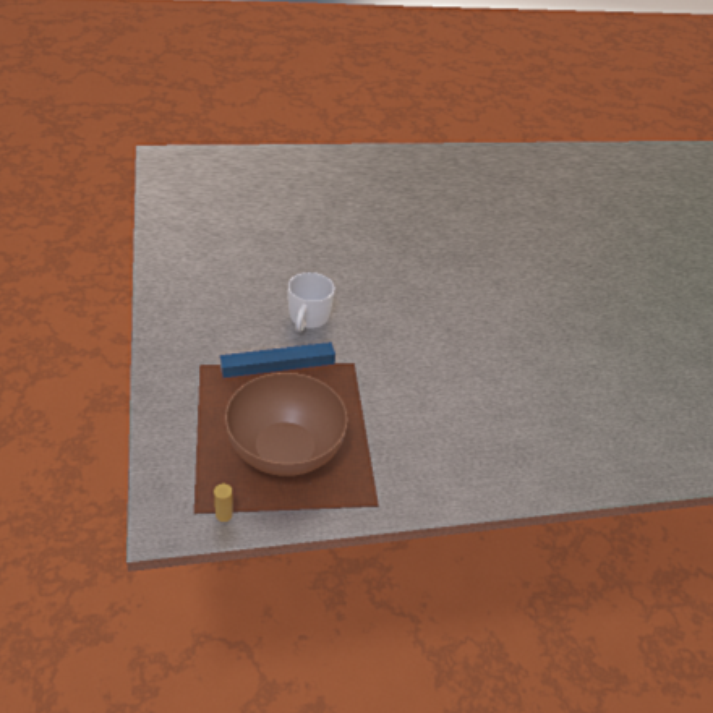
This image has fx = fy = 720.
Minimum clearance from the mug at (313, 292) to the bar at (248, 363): 0.03 m
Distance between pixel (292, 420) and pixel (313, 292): 0.30 m
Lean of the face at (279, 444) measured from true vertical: 90°
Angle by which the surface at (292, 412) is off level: 36°
